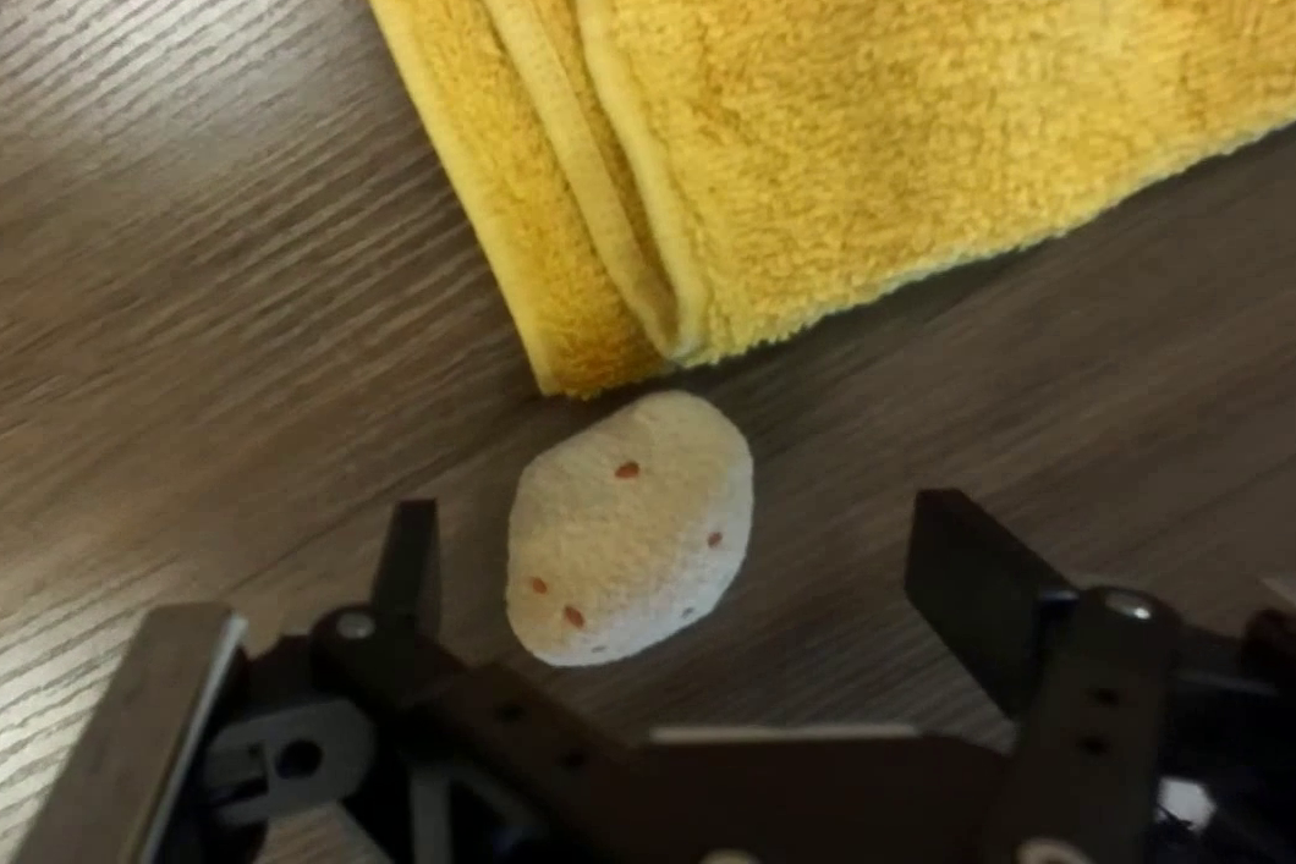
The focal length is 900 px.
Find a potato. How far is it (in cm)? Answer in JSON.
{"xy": [631, 535], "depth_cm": 15.6}
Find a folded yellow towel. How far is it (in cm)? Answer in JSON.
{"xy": [871, 142], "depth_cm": 15.5}
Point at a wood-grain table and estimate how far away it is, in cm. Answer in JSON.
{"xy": [73, 290], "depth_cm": 17.3}
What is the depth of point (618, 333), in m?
0.167
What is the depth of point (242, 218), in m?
0.170
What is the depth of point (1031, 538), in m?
0.187
